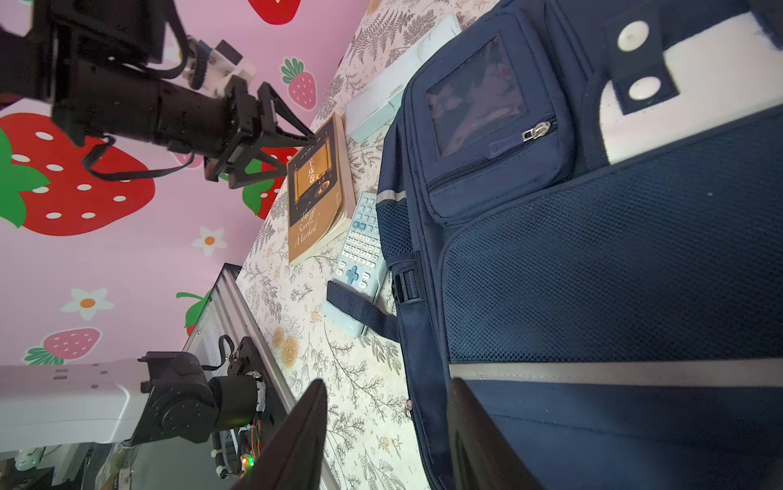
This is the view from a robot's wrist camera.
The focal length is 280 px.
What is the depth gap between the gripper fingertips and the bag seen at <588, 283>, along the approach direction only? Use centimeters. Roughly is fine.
It's 6 centimeters.
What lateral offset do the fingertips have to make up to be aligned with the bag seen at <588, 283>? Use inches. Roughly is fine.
4 inches to the right, roughly.
